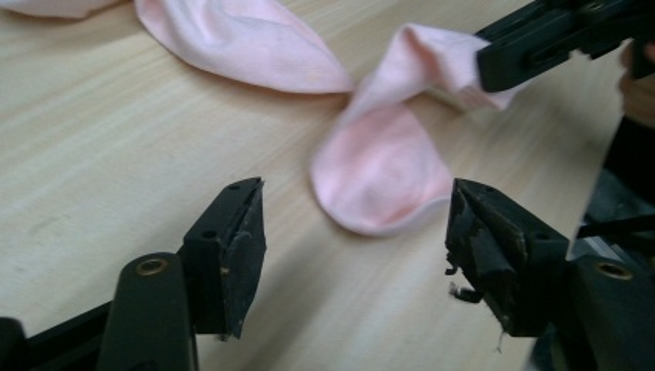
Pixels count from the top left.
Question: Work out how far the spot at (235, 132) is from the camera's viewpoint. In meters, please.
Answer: 0.157 meters

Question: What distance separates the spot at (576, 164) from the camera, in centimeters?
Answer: 23.5 centimeters

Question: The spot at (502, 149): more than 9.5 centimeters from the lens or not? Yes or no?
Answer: yes

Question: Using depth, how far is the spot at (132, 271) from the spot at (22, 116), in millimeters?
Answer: 111 millimeters

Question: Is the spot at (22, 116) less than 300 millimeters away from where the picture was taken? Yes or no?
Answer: yes

